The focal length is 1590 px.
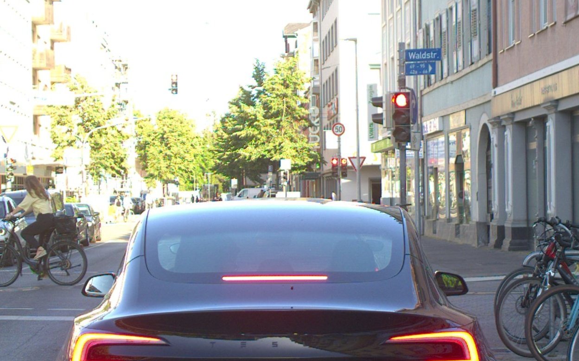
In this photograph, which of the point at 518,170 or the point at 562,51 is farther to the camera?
the point at 518,170

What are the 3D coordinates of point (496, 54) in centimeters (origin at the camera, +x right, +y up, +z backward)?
(548, 332, -4218)

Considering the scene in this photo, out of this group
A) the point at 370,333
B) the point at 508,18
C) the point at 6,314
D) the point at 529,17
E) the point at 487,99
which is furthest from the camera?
the point at 487,99

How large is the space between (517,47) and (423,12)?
2021 cm

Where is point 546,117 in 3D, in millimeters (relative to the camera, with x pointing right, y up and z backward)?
(5687, 1379, -35246)

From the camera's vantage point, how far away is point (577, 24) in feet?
104

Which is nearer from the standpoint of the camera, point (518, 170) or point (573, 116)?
point (573, 116)

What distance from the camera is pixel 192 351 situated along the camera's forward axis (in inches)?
229

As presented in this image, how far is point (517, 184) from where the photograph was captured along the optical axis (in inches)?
1537

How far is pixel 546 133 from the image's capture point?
3735 cm

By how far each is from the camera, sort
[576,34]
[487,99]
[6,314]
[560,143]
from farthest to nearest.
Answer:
[487,99]
[560,143]
[576,34]
[6,314]

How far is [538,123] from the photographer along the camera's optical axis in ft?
122

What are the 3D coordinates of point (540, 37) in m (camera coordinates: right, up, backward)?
(5.61, 3.19, -35.69)

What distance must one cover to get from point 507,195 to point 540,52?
15.7ft

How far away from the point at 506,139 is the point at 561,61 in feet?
19.9

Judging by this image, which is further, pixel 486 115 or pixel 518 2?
pixel 486 115

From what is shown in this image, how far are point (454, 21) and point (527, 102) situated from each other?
1301cm

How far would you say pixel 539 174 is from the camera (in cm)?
3732

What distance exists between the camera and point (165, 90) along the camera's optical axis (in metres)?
64.6

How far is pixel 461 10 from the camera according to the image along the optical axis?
158 feet

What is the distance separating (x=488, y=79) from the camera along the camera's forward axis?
43469 mm

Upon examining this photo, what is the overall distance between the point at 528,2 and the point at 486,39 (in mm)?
5247

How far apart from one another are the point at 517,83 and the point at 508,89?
54 cm
